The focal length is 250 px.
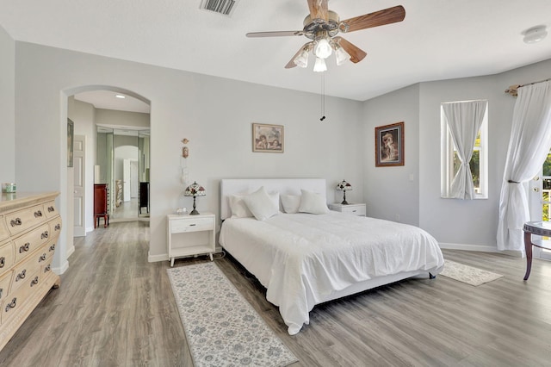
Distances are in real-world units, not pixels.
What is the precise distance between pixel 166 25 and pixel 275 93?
7.35ft

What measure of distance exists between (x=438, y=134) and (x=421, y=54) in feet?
5.12

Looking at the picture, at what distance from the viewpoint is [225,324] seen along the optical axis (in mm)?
2104

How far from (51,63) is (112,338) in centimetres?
330

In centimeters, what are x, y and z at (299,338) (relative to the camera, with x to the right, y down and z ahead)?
(18, 118, 193)

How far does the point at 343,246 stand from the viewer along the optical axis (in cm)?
235

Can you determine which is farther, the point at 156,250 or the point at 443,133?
the point at 443,133

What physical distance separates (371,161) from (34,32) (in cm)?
550

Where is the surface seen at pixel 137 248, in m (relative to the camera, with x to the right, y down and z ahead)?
(-2.36, 1.11, 4.31)

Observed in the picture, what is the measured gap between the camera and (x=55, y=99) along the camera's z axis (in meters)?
3.14

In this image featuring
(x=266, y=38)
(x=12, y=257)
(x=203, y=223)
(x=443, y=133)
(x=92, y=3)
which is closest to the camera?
(x=12, y=257)

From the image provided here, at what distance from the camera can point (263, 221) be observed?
3412 millimetres

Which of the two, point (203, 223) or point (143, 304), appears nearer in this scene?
point (143, 304)

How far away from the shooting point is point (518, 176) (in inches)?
146

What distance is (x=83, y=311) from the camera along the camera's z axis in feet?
7.53

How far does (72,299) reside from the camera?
2.51m

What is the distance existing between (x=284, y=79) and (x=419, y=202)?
316 cm

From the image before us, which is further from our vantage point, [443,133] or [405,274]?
[443,133]

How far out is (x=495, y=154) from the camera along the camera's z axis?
13.2 feet

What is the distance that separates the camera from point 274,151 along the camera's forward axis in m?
4.59

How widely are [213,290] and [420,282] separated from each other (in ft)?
7.81

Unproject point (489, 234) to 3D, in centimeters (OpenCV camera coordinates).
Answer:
(344, 82, 406)

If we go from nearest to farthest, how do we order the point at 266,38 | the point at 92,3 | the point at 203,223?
the point at 92,3 → the point at 266,38 → the point at 203,223
